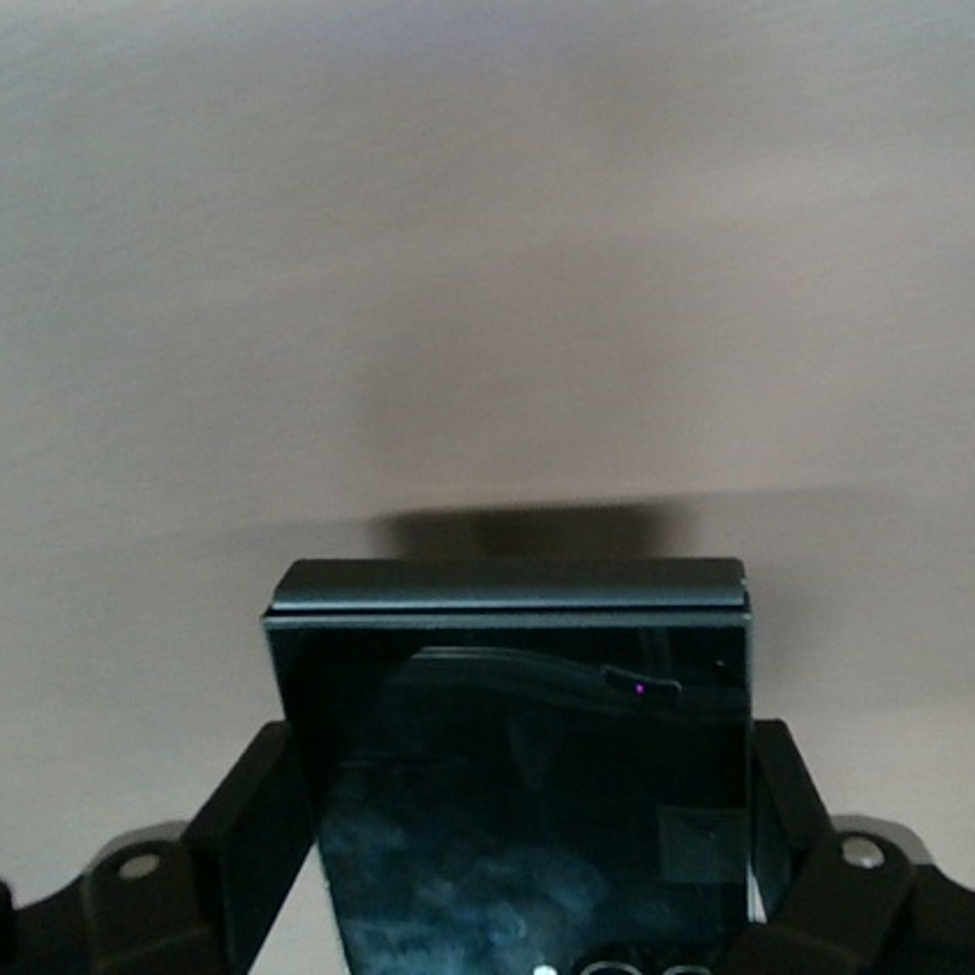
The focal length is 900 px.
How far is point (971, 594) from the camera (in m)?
0.16
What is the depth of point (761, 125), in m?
0.13
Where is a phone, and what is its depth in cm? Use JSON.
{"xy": [521, 731], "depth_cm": 13.6}
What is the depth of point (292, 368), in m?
0.14
